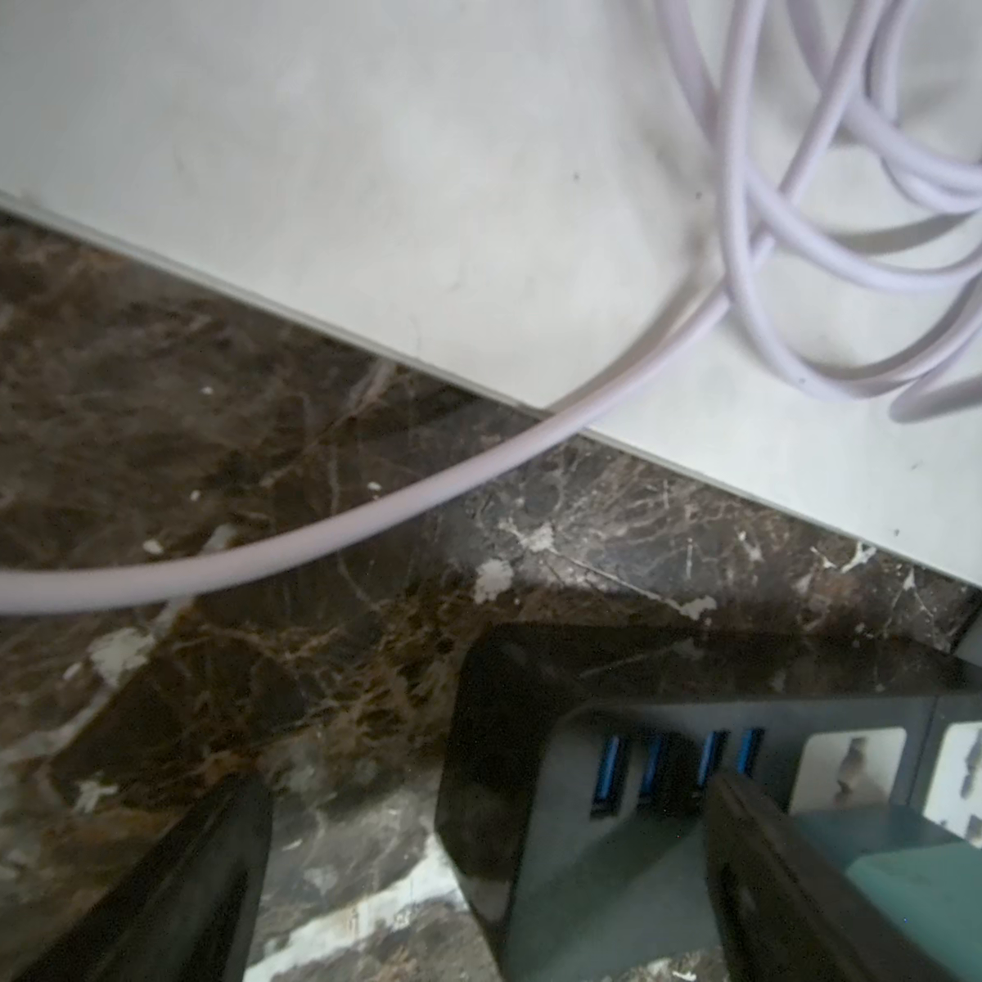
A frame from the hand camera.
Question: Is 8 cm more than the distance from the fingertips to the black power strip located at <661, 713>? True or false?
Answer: True

